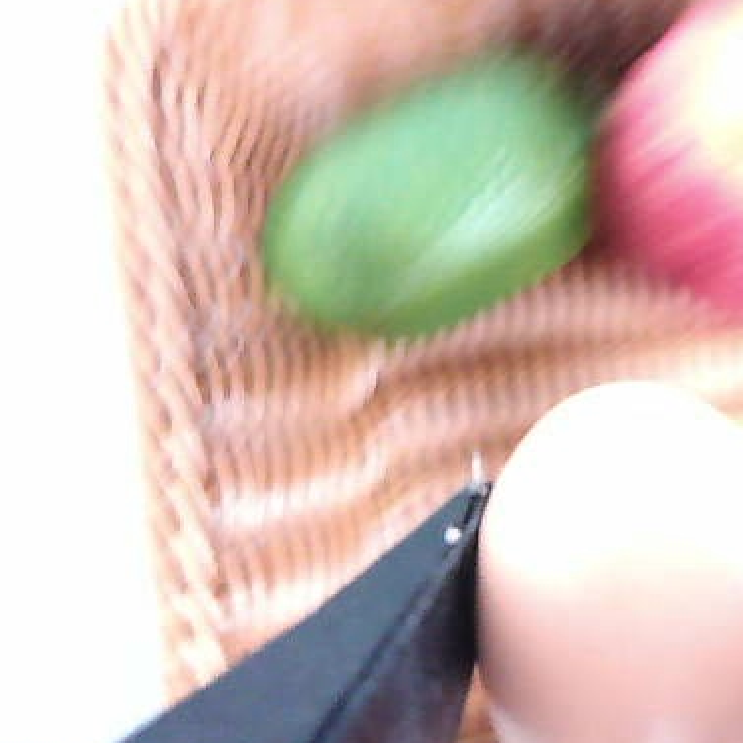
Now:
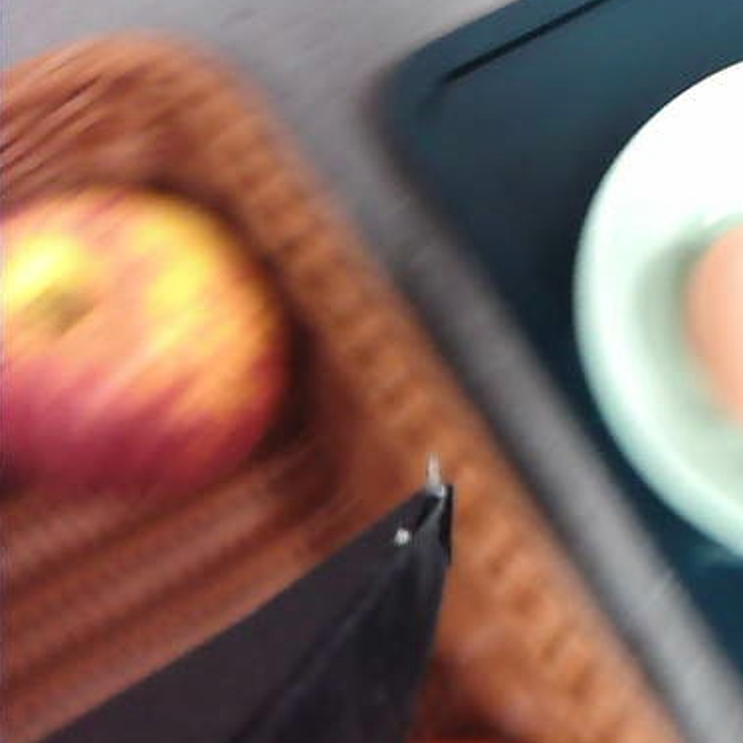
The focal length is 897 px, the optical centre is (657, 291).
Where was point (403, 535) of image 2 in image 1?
on the gripper
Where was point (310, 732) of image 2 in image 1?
on the gripper
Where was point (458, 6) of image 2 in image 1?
out of view
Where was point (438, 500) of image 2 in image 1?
on the gripper
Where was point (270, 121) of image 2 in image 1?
out of view
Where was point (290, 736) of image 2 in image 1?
on the gripper
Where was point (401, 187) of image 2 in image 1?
out of view
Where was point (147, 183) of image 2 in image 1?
out of view
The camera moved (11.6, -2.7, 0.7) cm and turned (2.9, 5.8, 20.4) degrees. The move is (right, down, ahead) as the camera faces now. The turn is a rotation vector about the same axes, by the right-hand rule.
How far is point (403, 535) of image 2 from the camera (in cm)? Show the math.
Match in image 1: it moves with the camera, so can't triangulate
Depth by eye ≈ 10.9 cm
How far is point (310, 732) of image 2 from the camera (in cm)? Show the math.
Match in image 1: it moves with the camera, so can't triangulate
Depth by eye ≈ 8.3 cm
